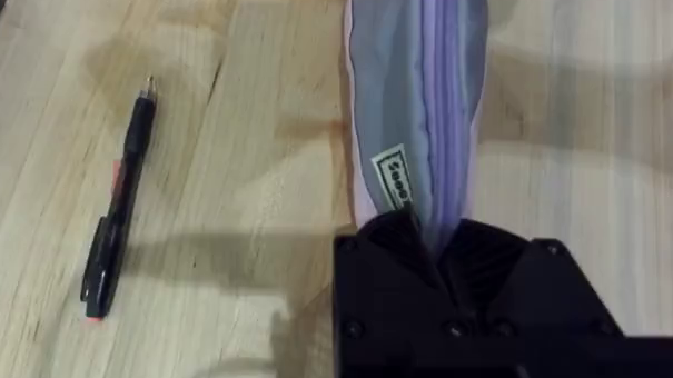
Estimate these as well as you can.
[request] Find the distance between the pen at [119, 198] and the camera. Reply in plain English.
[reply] I'd estimate 22.8 cm.
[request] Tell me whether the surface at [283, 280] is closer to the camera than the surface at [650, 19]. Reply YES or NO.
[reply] YES
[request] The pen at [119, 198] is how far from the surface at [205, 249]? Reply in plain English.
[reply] Estimated: 5.6 cm.
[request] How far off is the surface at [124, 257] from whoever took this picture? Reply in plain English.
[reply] Approximately 22.7 cm.
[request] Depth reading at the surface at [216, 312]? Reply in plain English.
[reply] Around 22.8 cm.
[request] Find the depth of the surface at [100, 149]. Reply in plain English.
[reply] 23.9 cm from the camera.
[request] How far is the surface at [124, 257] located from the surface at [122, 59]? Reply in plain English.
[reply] roughly 12.5 cm
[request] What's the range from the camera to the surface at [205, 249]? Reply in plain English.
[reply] I'd say 23.5 cm.
